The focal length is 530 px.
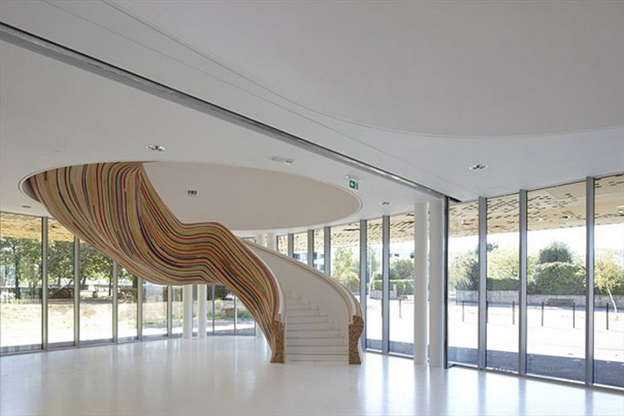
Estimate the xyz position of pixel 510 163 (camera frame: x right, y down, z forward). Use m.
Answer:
(3.10, -0.70, 8.27)

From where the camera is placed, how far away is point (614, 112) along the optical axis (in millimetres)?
5480

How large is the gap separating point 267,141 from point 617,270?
21.7 ft

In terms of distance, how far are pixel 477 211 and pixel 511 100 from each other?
7021mm

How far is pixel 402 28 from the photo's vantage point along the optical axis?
3730mm

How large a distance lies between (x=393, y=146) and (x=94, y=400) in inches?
231

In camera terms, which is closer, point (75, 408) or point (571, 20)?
point (571, 20)

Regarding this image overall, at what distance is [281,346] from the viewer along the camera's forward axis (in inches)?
465

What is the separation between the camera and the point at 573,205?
1013 centimetres

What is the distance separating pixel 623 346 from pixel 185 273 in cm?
943

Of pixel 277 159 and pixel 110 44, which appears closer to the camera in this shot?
pixel 110 44

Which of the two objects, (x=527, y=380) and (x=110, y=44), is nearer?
(x=110, y=44)

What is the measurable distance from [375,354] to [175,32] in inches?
454

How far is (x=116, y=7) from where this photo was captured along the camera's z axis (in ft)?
11.8

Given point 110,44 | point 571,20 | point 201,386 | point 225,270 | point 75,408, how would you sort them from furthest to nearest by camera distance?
point 225,270 → point 201,386 → point 75,408 → point 110,44 → point 571,20

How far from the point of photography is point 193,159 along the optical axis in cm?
793

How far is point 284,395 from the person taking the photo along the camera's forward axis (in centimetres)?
835

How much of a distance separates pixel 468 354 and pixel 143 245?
7.69 meters

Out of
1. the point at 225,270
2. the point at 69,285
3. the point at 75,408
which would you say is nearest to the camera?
the point at 75,408

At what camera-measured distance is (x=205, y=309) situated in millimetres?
17906

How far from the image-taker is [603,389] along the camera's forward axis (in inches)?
353

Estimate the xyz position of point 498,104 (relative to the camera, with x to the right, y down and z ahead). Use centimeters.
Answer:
(191, -106, 540)

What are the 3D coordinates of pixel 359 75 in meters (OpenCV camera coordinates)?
(0.42, -1.17, 4.68)
